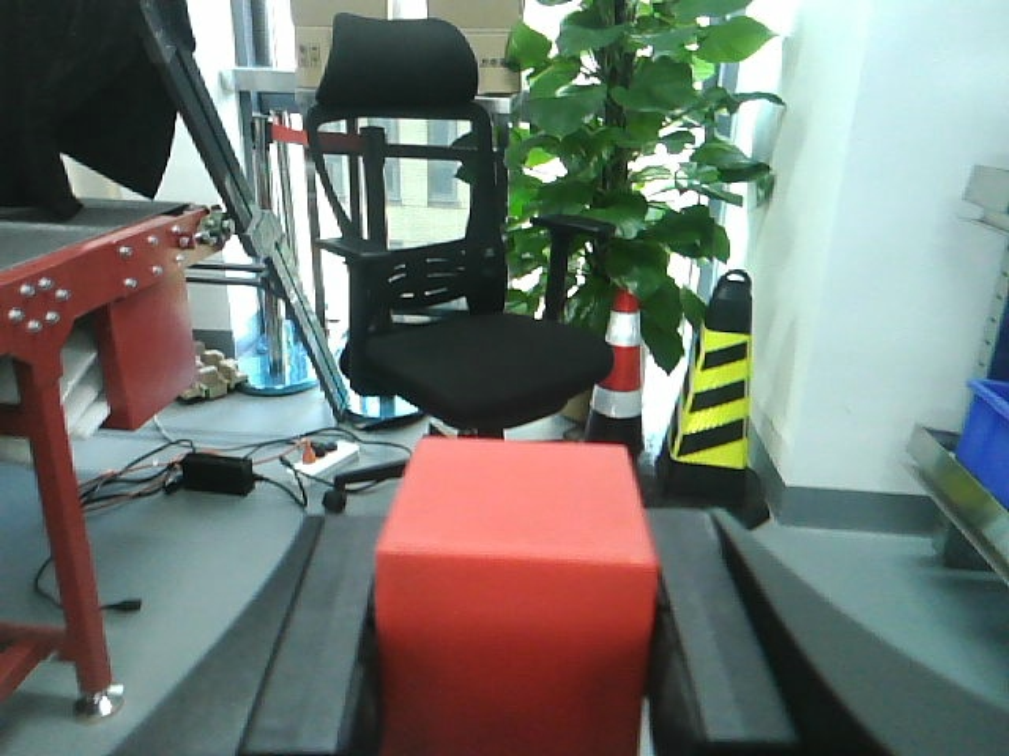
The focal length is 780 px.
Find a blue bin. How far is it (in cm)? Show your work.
Location: (986, 443)
Opposite edges: (982, 380), (982, 482)
Size in pixels = 482 - 380 = 102 px
Actual size ≈ 18.7 cm
Distance from the camera = focal length · actual size / size in pixels = 780 · 18.7 / 102 = 143.0 cm
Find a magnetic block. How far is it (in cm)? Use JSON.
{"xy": [519, 599], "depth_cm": 8.0}
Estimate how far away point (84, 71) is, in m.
1.236
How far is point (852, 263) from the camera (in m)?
1.668
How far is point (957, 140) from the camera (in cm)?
155.8
